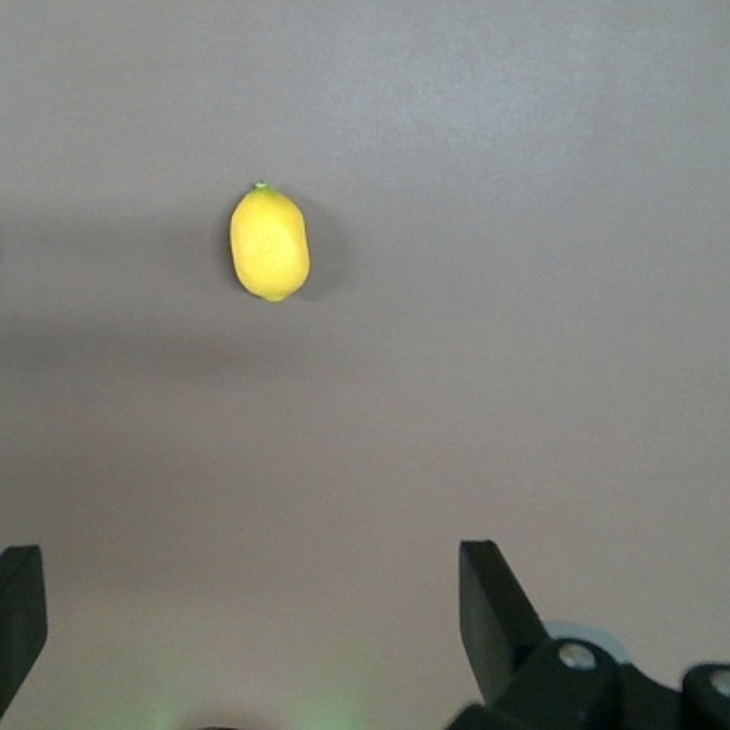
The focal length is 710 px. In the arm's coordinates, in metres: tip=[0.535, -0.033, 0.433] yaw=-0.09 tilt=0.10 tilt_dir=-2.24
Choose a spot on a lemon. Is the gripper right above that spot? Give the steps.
Lemon: pixel (269, 238)
Where the gripper would land: (307, 272)
Error right in the image ≈ -0.029 m
Error up in the image ≈ 0.028 m
Image right, in the arm's axes = (cos(yaw), sin(yaw)) = (cos(-0.09), sin(-0.09)) = (0.996, -0.090)
Image up, in the arm's axes = (-sin(yaw), cos(yaw)) = (0.090, 0.996)
Move = error right × image right + error up × image up = -0.029 × (0.996, -0.090) + 0.028 × (0.090, 0.996) = (-0.026, 0.030) m
New position = tip + move = (0.535, -0.033) + (-0.026, 0.030) = (0.509, -0.003) m
Length of the move = √((-0.026)² + 0.030²) = 0.040 m
Lined up (within 0.02 m)? 0.040 ≥ 0.02, so no
